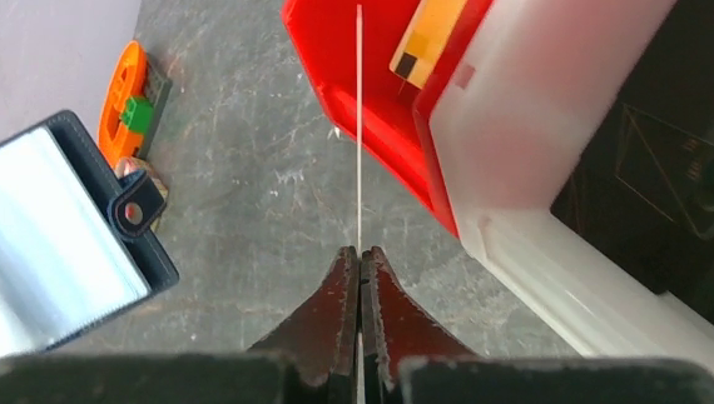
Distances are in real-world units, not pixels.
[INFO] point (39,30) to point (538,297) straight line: 0.79 m.
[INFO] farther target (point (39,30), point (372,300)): Point (39,30).
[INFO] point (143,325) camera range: 0.52 m.
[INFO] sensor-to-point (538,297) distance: 0.17 m.
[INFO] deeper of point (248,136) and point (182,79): Point (182,79).
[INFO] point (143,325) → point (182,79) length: 0.25 m.
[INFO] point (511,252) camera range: 0.17 m.
